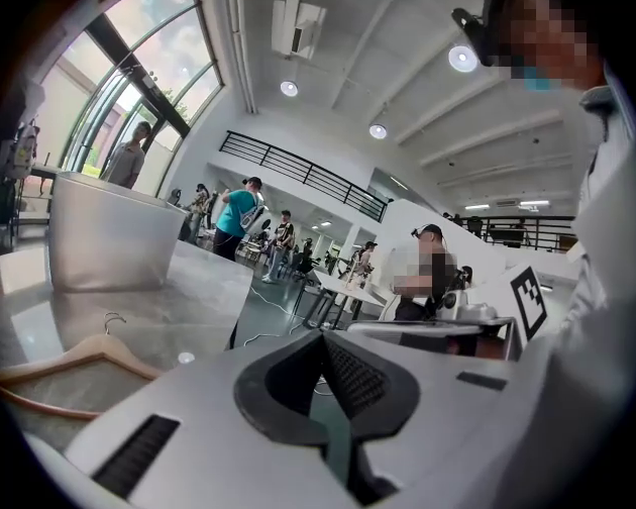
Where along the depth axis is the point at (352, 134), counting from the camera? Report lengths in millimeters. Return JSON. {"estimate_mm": 4870}
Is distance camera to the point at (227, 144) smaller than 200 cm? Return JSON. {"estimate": false}
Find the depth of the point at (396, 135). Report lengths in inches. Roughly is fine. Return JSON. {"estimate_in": 188}
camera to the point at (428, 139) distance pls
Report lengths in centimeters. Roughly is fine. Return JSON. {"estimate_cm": 417}
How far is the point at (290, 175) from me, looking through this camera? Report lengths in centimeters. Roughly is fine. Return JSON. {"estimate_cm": 471}
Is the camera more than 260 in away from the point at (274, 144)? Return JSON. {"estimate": false}
